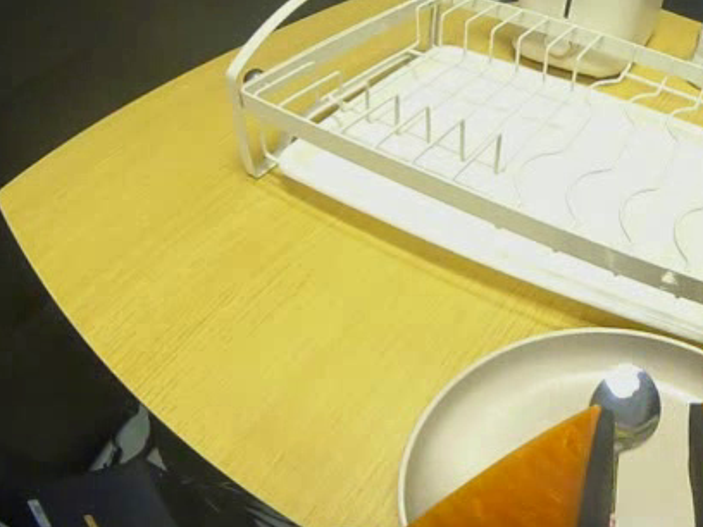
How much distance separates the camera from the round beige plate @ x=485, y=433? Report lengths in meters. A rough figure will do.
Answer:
Close to 0.25 m.
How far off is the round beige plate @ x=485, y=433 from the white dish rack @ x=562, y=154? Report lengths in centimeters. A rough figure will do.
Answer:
Roughly 25 cm in a straight line.
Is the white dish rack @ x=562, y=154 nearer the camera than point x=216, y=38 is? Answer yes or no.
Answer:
Yes
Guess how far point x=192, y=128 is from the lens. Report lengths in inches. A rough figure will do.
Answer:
20 in.
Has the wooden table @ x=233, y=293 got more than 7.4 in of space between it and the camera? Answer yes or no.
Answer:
Yes
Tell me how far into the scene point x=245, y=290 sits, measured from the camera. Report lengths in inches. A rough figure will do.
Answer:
That's 14 in.
